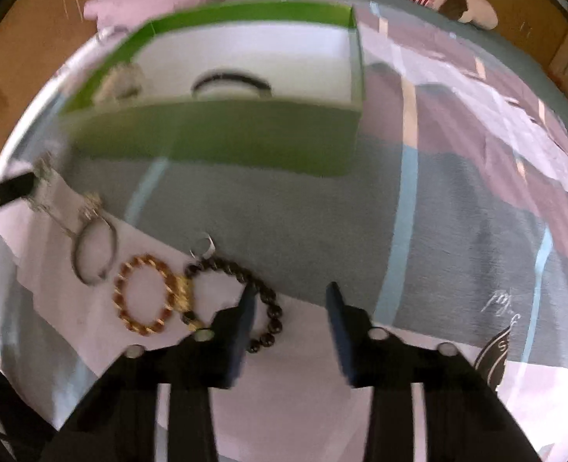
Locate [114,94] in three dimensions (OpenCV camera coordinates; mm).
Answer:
(-180, -143, 175)

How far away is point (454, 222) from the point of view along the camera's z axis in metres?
0.160

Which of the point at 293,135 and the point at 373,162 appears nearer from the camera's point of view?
the point at 293,135

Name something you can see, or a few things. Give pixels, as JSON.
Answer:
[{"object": "brown bead bracelet", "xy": [145, 293]}, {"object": "small silver ring", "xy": [203, 246]}, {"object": "black bead bracelet", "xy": [270, 301]}]

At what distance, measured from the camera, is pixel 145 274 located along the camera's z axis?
6.16 inches

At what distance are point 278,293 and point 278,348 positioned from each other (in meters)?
0.036

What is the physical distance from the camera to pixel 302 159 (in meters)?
0.163

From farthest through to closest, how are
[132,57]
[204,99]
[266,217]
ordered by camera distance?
[132,57]
[266,217]
[204,99]

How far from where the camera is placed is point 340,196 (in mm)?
172

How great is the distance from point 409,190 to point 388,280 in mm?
76

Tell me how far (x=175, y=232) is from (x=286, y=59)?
23.0cm

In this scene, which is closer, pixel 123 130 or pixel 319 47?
pixel 123 130

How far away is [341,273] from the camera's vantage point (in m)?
0.154

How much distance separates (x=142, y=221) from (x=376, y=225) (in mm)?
181

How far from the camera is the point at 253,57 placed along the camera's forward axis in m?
0.237

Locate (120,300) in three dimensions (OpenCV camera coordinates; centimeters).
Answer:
(-12.7, 5.4, 14.9)

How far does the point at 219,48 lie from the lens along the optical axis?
248 mm

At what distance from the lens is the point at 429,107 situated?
0.196 metres
